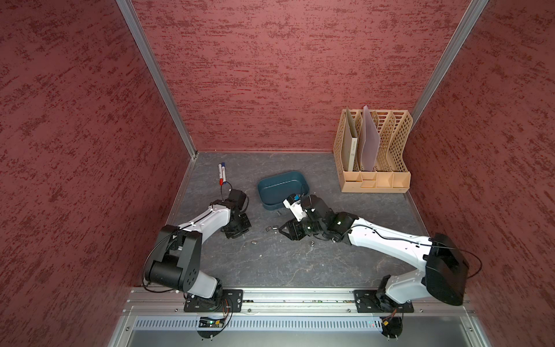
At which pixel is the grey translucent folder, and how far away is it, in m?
(369, 147), 1.050 m
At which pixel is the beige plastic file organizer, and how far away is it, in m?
(392, 175), 1.018 m
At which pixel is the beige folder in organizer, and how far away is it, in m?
(350, 137), 0.879 m
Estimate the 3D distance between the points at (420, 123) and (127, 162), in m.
1.284
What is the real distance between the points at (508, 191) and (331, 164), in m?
0.695
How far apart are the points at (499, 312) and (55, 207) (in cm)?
129.5
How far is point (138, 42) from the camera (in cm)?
79.0
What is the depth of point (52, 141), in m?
0.509
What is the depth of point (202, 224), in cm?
52.6
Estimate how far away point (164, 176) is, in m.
0.989
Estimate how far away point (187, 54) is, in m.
0.850
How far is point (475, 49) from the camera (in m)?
0.738
